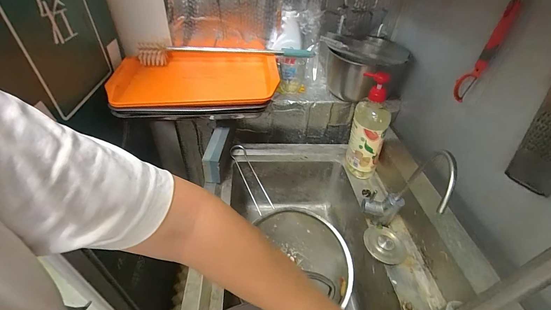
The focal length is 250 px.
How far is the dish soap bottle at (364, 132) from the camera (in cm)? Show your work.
Endpoints: (383, 72), (357, 178)
True size ≈ 27.8 cm
Size in the image = √((383 − 357)² + (178 − 72)²) = 109 px
Distance = focal length × true size / size in the image = 250 × 27.8 / 109 = 63.8 cm
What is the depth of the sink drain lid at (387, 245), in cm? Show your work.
Endpoints: (367, 228), (402, 262)
True size ≈ 10.4 cm
Size in the image = √((402 − 367)² + (262 − 228)²) = 49 px
Distance = focal length × true size / size in the image = 250 × 10.4 / 49 = 53.1 cm
